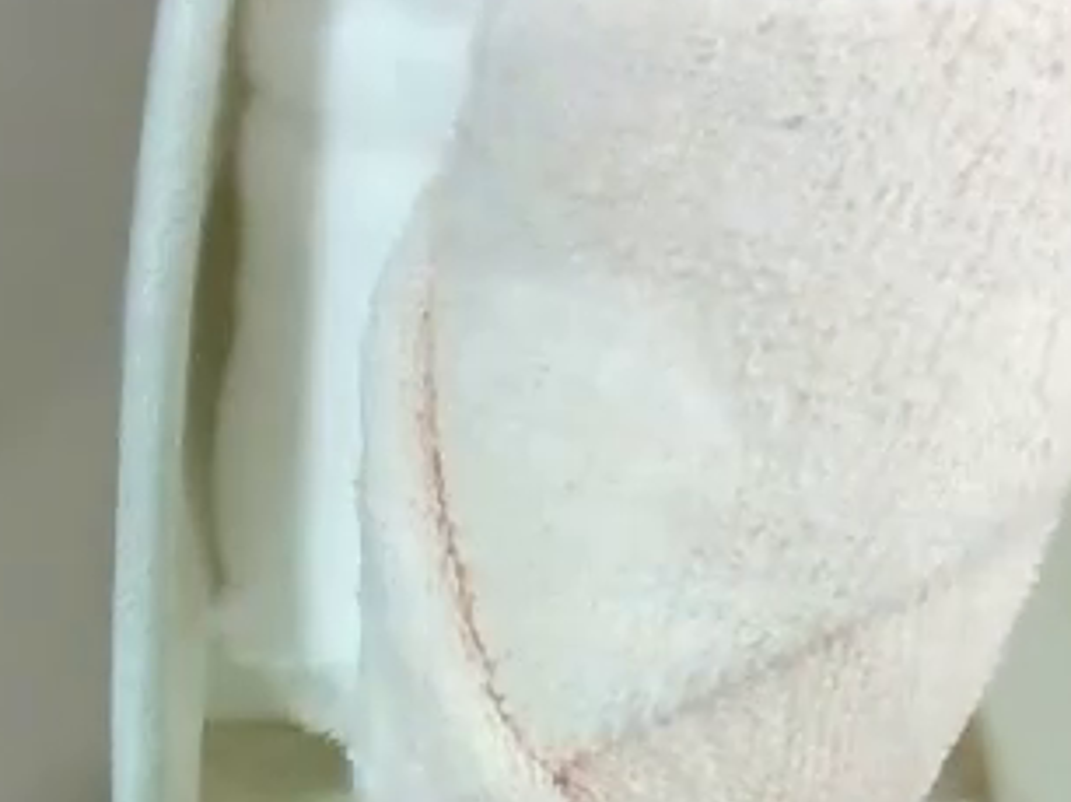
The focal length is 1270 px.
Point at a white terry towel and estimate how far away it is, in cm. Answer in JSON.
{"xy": [778, 285], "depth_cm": 9.2}
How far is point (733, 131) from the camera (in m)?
0.09
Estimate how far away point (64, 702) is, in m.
0.30
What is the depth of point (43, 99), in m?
0.24
